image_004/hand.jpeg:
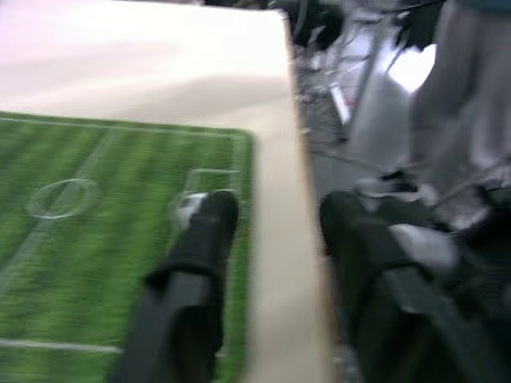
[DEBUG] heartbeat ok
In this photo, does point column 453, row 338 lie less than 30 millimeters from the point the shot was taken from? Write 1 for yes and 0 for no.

0

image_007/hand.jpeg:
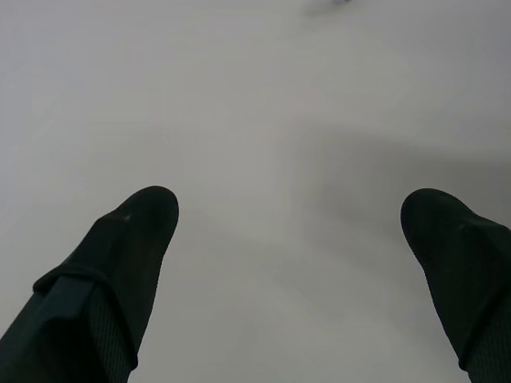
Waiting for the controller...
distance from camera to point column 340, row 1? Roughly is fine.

roughly 253 millimeters

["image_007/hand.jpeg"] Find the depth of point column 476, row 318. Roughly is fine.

roughly 68 millimeters

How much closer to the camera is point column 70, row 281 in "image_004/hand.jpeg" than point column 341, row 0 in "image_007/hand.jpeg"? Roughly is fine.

97 millimeters

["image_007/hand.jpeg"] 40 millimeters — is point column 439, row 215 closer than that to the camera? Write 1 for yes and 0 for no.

0

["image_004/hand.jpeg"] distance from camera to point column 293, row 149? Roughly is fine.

roughly 255 millimeters

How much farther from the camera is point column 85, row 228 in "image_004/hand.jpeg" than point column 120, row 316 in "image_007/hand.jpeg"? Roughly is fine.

117 millimeters

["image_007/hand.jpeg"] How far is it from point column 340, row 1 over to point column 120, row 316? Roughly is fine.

roughly 260 millimeters

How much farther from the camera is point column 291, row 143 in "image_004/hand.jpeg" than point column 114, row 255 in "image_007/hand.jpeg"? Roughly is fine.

194 millimeters

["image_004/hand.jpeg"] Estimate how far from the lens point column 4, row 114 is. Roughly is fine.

roughly 290 millimeters

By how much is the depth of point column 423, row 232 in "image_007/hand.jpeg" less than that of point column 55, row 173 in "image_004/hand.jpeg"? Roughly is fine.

131 millimeters

